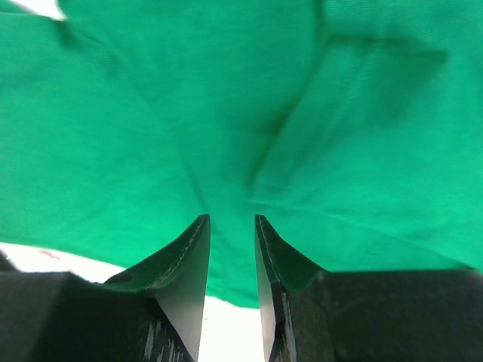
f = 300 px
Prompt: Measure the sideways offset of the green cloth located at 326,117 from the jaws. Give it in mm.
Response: In the left-right direction, the green cloth located at 326,117 is displaced from the claw by 49 mm to the right.

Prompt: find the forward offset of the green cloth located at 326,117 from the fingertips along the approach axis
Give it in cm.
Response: Along where the gripper points, the separation between its tips and the green cloth located at 326,117 is 4.2 cm.

